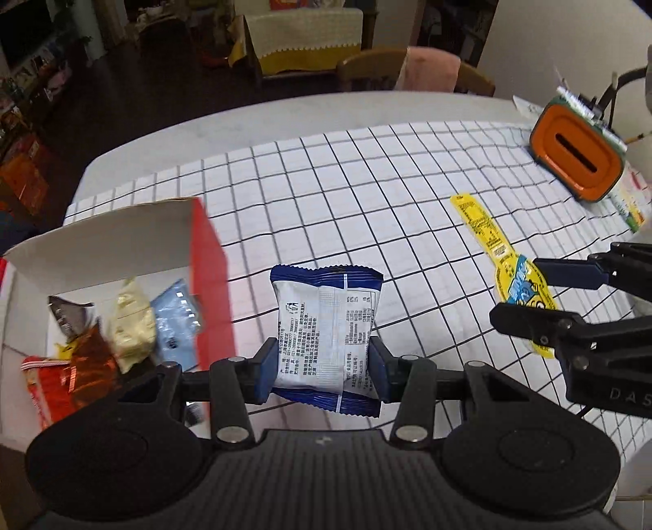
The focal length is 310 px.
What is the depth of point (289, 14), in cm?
123.4
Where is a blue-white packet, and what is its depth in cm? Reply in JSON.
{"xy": [327, 308], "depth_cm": 16.6}
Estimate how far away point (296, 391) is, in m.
0.152
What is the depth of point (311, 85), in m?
1.709
